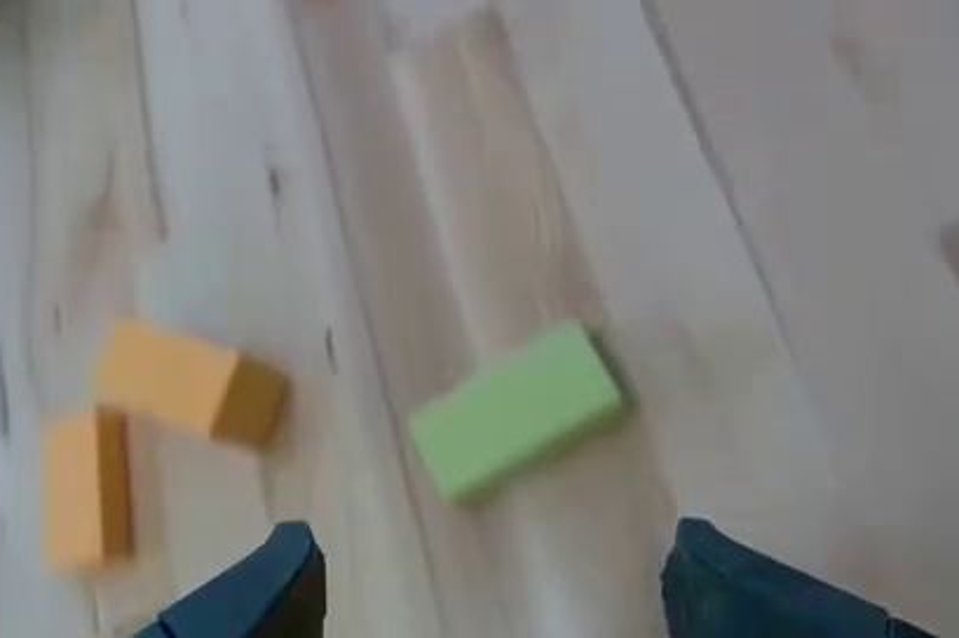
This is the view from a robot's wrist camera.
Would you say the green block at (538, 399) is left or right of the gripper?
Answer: Right
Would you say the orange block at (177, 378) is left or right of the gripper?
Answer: Left
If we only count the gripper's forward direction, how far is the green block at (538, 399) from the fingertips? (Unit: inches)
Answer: Approx. 4.5 inches
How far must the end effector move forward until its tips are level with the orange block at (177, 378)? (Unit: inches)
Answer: Approx. 6.0 inches
